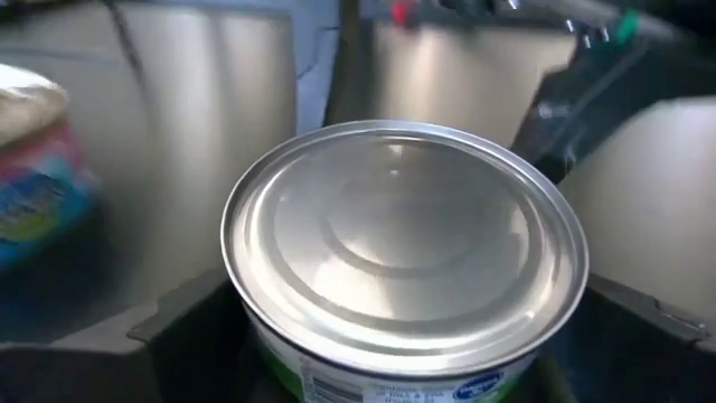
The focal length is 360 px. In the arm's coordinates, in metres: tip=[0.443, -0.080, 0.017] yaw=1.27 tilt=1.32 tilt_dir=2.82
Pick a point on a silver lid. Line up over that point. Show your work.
Silver lid: at (403, 246)
Where the gripper would land: (394, 268)
Offset right in the image ~ -0.002 m
Offset up in the image ~ -0.018 m (as if seen from straight overhead; perspective puts the point's pixel above the landing spot)
Image right, in the arm's axes = (cos(yaw), sin(yaw)) = (cos(1.27), sin(1.27)) = (0.296, 0.955)
Image up, in the arm's axes = (-sin(yaw), cos(yaw)) = (-0.955, 0.296)
Move = offset right * image right + offset up * image up = -0.002 * (0.296, 0.955) + (-0.018) * (-0.955, 0.296) = (0.017, -0.007) m
Target = tip + move = (0.443, -0.080) + (0.017, -0.007) = (0.460, -0.087) m
Length of the move = sqrt(0.017**2 + (-0.007)**2) = 0.018 m
Already lined up (within 0.02 m)? 0.018 < 0.02, so yes
